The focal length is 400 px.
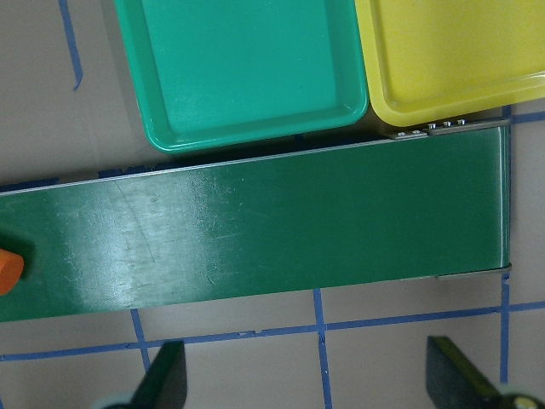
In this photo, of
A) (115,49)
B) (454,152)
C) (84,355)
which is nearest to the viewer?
(454,152)

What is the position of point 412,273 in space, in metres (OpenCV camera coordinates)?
(0.149, 0.074, 0.428)

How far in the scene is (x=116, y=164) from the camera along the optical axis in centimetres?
48.3

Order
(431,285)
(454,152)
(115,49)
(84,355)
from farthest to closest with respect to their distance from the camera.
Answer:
(84,355), (431,285), (115,49), (454,152)

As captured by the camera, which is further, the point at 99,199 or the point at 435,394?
the point at 99,199

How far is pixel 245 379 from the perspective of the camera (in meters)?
0.552

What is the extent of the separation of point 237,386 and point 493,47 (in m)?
0.532

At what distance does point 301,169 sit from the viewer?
0.405m

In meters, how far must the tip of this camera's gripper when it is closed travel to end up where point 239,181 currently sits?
0.268

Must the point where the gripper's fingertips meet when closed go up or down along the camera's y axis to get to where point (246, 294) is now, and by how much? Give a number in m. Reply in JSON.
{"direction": "down", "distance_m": 0.043}

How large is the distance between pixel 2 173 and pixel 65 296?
0.593 feet

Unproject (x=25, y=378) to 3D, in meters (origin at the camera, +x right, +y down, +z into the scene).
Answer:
(-0.360, 0.252, 0.569)

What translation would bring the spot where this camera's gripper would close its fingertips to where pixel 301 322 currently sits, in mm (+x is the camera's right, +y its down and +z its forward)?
(25, 99, 365)

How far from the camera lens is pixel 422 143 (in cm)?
39.4

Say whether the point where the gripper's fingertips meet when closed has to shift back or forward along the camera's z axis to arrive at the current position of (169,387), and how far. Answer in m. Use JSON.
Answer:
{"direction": "back", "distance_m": 0.037}

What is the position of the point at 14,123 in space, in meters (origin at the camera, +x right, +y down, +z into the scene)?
(-0.314, -0.097, 0.476)

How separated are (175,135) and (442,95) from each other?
12.08 inches

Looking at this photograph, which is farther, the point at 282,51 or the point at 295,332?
the point at 295,332

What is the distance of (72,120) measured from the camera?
1.549ft

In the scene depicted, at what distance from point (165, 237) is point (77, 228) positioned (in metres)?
0.097

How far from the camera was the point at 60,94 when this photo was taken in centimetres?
46.5

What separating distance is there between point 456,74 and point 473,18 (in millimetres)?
59

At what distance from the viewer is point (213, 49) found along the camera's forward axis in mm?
442

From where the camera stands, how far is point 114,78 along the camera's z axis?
45.8 cm

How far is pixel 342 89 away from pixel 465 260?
0.751 feet

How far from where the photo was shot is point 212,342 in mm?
539

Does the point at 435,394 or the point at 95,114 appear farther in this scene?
the point at 95,114
